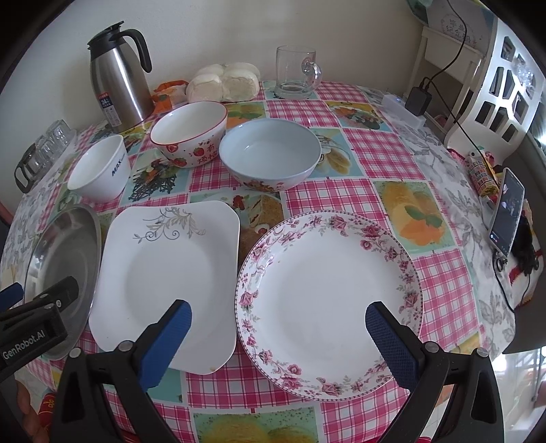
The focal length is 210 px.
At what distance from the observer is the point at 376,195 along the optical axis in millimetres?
254

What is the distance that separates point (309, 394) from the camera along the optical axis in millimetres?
133

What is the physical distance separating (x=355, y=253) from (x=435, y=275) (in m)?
0.119

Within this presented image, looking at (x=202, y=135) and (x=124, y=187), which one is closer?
(x=202, y=135)

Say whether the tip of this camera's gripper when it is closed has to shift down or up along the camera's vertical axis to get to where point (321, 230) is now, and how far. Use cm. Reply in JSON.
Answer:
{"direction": "up", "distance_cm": 4.7}

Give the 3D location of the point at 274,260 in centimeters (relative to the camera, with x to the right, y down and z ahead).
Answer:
(-0.2, 2.0, 20.1)

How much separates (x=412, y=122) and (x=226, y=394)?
0.586 m

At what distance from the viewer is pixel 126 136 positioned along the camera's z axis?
330 mm

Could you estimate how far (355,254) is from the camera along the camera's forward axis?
0.210 m

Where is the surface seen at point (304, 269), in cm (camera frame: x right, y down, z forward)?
(2.7, 2.9, 20.4)

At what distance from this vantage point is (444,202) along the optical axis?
25.8 cm

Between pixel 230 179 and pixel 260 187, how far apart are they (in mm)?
74

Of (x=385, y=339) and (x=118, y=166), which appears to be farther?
(x=118, y=166)

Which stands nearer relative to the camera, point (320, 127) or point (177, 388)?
point (177, 388)

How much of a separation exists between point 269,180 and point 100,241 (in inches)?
8.26

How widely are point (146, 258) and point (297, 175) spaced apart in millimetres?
187

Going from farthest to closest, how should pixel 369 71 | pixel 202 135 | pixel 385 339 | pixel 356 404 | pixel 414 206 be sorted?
1. pixel 369 71
2. pixel 414 206
3. pixel 202 135
4. pixel 356 404
5. pixel 385 339

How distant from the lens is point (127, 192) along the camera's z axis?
0.257 m

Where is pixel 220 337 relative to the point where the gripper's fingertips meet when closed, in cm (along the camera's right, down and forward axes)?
(-4.8, 4.5, 2.7)

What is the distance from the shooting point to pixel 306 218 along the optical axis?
204 millimetres

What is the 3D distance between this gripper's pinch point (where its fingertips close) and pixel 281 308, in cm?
6.3

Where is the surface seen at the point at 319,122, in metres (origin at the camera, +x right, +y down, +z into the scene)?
(0.076, -0.208, 0.324)

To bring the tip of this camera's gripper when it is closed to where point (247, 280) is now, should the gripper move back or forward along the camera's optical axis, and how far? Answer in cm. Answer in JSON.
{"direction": "forward", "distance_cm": 5.0}

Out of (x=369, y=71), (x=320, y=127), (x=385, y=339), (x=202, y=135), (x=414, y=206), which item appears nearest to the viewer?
(x=385, y=339)

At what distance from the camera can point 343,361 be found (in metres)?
0.162

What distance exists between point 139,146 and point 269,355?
403 millimetres

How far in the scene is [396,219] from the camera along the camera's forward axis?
0.782 feet
